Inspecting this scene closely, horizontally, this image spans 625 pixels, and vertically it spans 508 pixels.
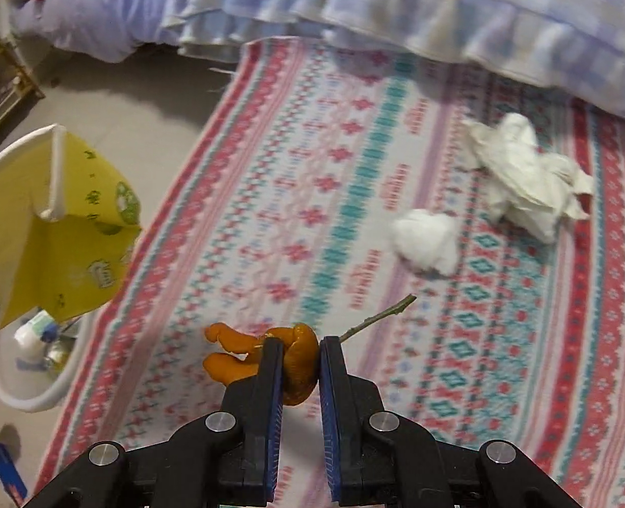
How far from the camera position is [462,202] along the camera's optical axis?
207mm

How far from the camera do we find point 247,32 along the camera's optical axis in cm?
30.3

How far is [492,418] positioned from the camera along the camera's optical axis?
0.490 feet

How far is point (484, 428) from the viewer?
148 millimetres

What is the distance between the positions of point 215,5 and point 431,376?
0.397 metres

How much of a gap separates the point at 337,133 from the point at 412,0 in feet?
0.411

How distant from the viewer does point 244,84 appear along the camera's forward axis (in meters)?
0.310

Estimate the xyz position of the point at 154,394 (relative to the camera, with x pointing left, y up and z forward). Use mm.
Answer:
(106, -96, 197)

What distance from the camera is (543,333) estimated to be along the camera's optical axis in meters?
0.161

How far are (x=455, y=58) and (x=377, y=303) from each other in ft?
0.592

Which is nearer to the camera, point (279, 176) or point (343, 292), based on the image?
point (343, 292)

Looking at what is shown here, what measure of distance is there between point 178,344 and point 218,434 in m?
0.160

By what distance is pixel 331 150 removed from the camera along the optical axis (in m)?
0.251

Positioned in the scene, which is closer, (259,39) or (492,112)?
(492,112)

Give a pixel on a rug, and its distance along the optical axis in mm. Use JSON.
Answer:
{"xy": [504, 337], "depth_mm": 167}

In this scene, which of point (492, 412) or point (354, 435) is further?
point (492, 412)

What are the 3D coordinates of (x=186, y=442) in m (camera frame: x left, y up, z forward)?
(0.027, -0.042, 0.063)

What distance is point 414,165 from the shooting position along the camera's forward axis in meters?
0.229
